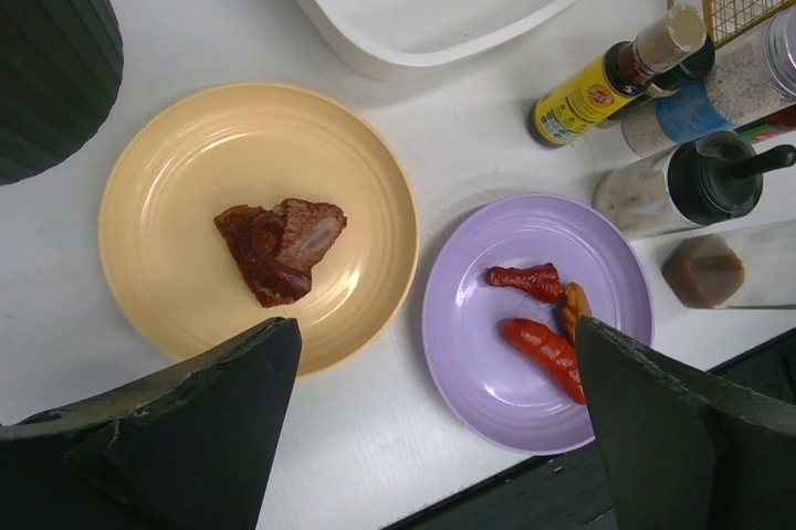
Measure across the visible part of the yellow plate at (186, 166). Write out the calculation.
True span ~ 19.9 cm
Opposite edges: (100, 202), (418, 249)
Span in the image = sqrt((418 - 100)**2 + (249 - 202)**2) = 321 px
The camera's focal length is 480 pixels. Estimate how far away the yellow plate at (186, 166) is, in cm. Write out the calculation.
Distance = focal length * true span / span in the image = 480 * 19.9 / 321 = 29.8 cm
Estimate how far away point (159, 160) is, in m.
0.306
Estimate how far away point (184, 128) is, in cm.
31.0
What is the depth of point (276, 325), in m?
0.133
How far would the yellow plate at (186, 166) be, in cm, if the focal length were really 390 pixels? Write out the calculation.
Distance = focal length * true span / span in the image = 390 * 19.9 / 321 = 24.2 cm
